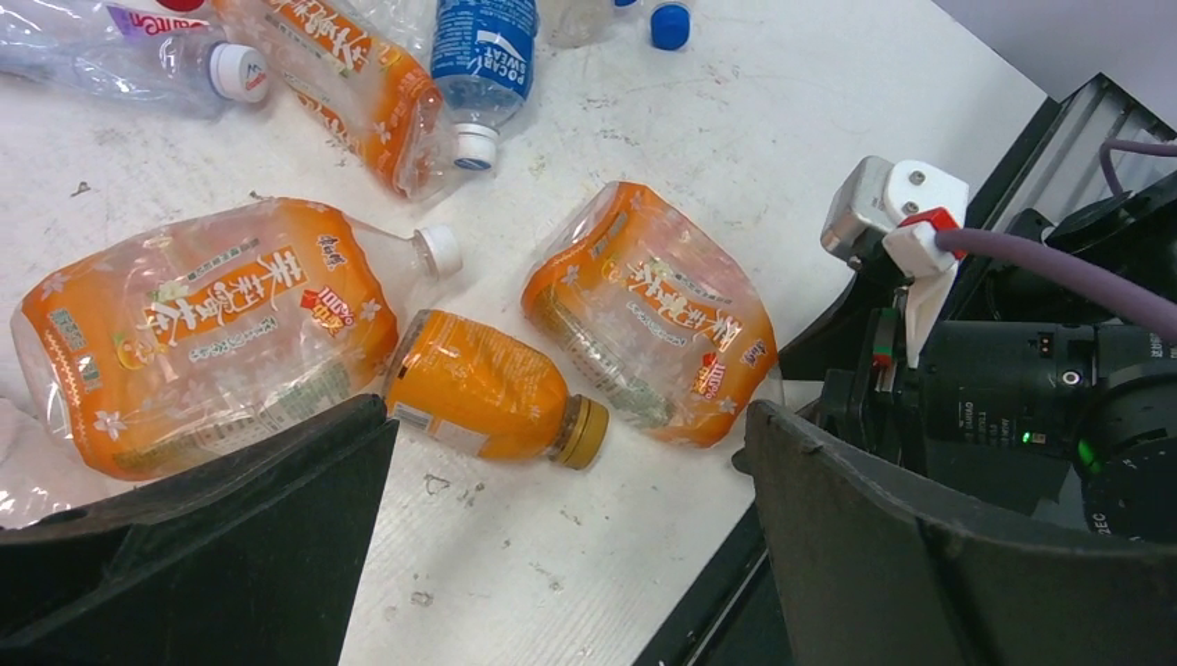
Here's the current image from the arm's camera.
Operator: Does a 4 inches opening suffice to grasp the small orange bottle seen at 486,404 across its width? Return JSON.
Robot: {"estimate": true}
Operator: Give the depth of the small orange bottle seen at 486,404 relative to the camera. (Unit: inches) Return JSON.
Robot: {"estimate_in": 12}
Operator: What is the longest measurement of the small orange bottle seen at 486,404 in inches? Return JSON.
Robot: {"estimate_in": 5}
